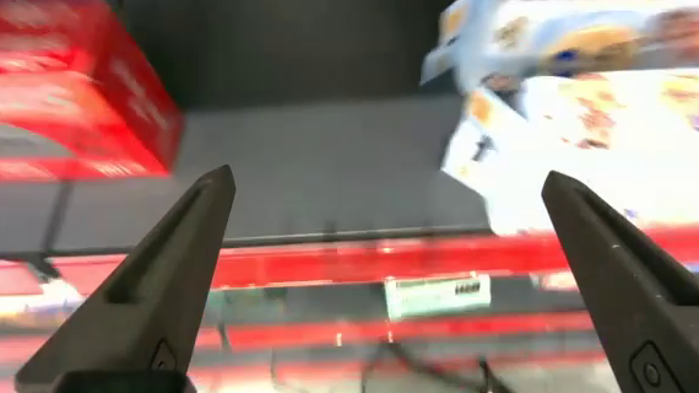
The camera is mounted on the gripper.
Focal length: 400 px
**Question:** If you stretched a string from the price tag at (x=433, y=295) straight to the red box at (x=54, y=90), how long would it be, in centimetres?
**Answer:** Roughly 55.7 cm.

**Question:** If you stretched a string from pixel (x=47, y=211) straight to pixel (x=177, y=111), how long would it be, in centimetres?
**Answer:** Roughly 13.3 cm.

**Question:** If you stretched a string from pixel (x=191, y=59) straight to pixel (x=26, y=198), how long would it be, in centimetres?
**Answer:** Roughly 19.1 cm.

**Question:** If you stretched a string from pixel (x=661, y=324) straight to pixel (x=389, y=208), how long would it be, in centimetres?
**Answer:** Roughly 25.0 cm.

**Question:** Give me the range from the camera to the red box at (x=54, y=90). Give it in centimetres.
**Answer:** Roughly 25.8 cm from the viewpoint.

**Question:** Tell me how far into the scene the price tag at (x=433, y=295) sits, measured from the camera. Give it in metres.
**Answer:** 0.650 m or so.

